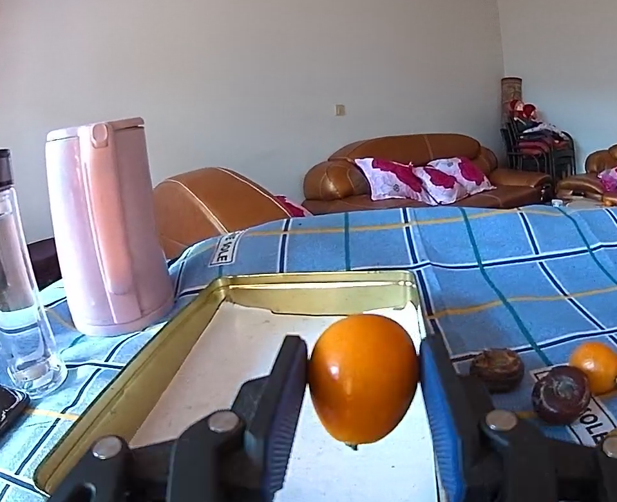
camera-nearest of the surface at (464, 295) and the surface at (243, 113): the surface at (464, 295)
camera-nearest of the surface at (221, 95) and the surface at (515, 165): the surface at (221, 95)
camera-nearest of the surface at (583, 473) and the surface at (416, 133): the surface at (583, 473)
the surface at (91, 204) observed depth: 33cm
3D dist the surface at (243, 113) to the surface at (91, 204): 240cm
